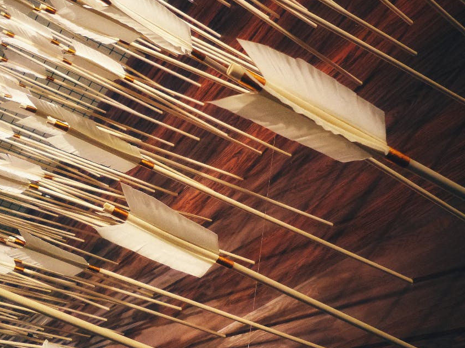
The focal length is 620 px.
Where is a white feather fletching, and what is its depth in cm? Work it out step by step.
Location: (290, 125)
Opposite edges: (212, 101), (369, 156)
Size in the image = √((369 − 212)² + (156 − 101)²) = 166 px
Physical size ≈ 16.8 cm
Depth = focal length × physical size / size in the image = 620 × 16.8 / 166 = 62.7 cm
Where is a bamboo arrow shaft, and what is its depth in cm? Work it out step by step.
Location: (272, 218)
Opposite edges: (152, 165), (410, 283)
Size in the image = √((410 − 152)² + (283 − 165)²) = 284 px
Physical size ≈ 38.1 cm
Depth = focal length × physical size / size in the image = 620 × 38.1 / 284 = 83.2 cm
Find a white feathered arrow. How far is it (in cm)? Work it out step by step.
Location: (131, 159)
Opposite edges: (5, 104), (408, 279)
Size in the image = √((408 − 5)² + (279 − 104)²) = 439 px
Physical size ≈ 56.9 cm
Depth = focal length × physical size / size in the image = 620 × 56.9 / 439 = 80.4 cm
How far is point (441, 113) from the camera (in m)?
0.892
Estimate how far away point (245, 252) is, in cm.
115.2
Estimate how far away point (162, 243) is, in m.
0.775
